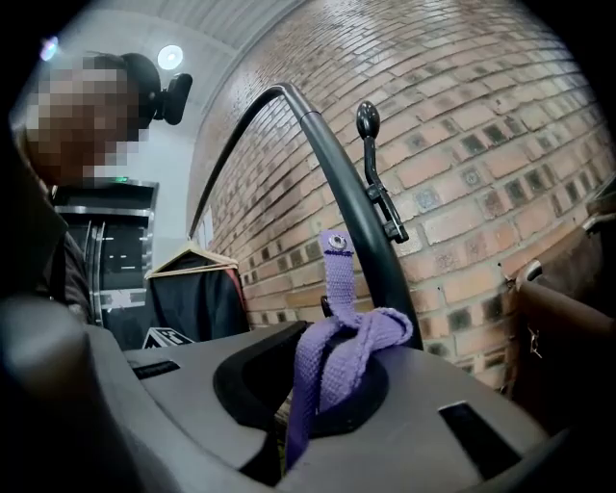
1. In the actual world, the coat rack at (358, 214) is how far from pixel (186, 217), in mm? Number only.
2909
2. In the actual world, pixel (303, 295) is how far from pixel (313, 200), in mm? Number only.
281
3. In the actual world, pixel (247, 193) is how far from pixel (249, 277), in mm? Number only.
400
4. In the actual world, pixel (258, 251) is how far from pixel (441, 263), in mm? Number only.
580
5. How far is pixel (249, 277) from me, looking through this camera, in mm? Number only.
625
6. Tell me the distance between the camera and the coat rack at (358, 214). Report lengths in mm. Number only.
108
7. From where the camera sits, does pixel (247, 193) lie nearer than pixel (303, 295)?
No.
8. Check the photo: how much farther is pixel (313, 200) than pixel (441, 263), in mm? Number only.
188
